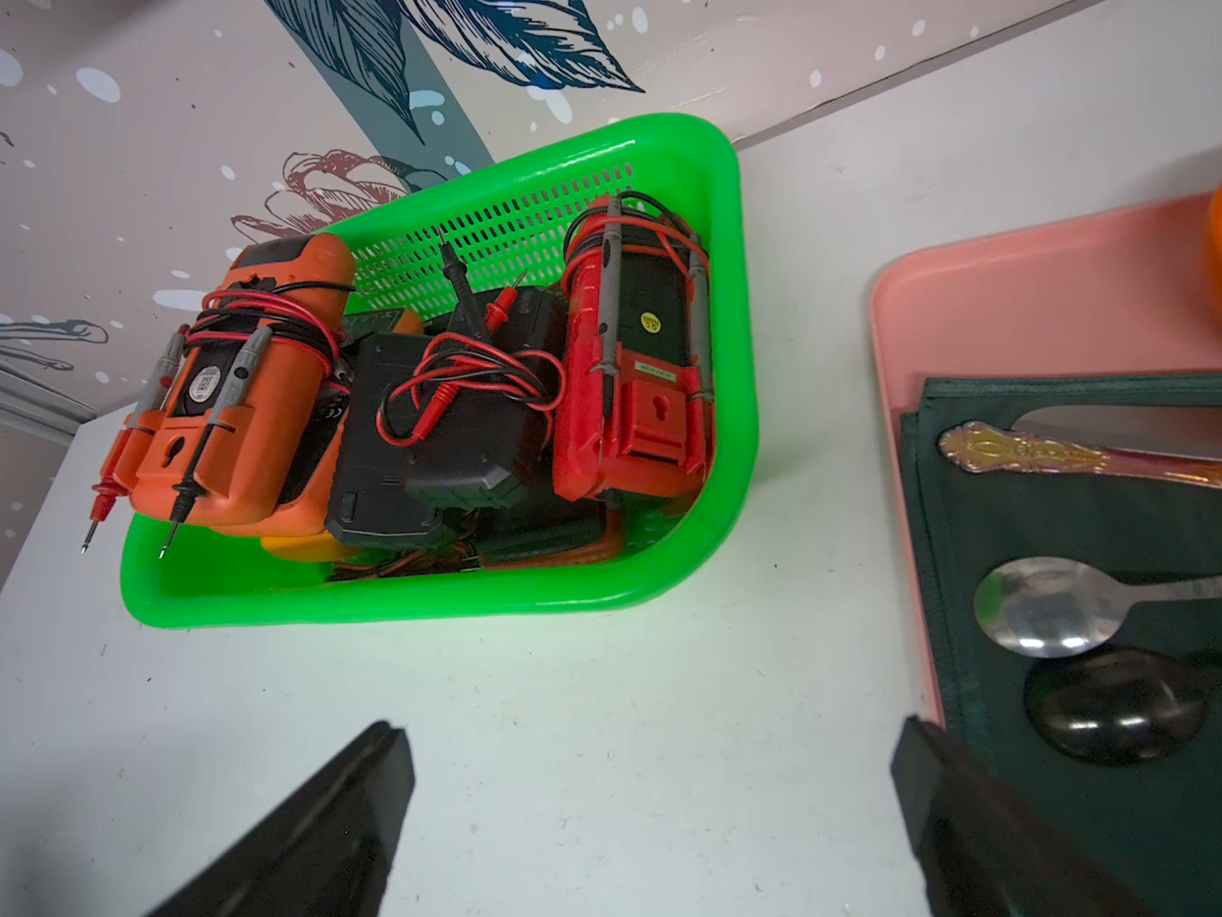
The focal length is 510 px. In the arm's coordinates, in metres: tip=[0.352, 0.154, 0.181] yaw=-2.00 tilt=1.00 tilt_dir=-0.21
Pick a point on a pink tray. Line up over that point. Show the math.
Pink tray: pixel (1080, 297)
Spot straight below the gripper: (769, 755)
Gap right in the picture ≈ 0.184 m
Gap up in the picture ≈ 0.198 m
Picture right, in the arm's axes = (cos(yaw), sin(yaw)) = (cos(-2.00), sin(-2.00)) = (-0.416, -0.909)
Picture up, in the arm's axes = (-sin(yaw), cos(yaw)) = (0.909, -0.416)
Move = gap right · picture right + gap up · picture up = 0.184 · (-0.416, -0.909) + 0.198 · (0.909, -0.416) = (0.103, -0.250) m
Target = tip + move = (0.352, 0.154) + (0.103, -0.250) = (0.455, -0.096) m
Length of the move = √(0.103² + (-0.250)²) = 0.270 m
Lined up already (within 0.02 m)? 0.270 ≥ 0.02, so no
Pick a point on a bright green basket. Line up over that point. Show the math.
Bright green basket: pixel (504, 212)
Spot straight below the gripper: (769, 755)
Gap right in the picture ≈ -0.132 m
Gap up in the picture ≈ 0.299 m
Picture right, in the arm's axes = (cos(yaw), sin(yaw)) = (cos(-2.00), sin(-2.00)) = (-0.416, -0.909)
Picture up, in the arm's axes = (-sin(yaw), cos(yaw)) = (0.909, -0.416)
Move = gap right · picture right + gap up · picture up = -0.132 · (-0.416, -0.909) + 0.299 · (0.909, -0.416) = (0.327, -0.004) m
Target = tip + move = (0.352, 0.154) + (0.327, -0.004) = (0.679, 0.150) m
Length of the move = √(0.327² + (-0.004)²) = 0.327 m
Lined up already (within 0.02 m)? 0.327 ≥ 0.02, so no
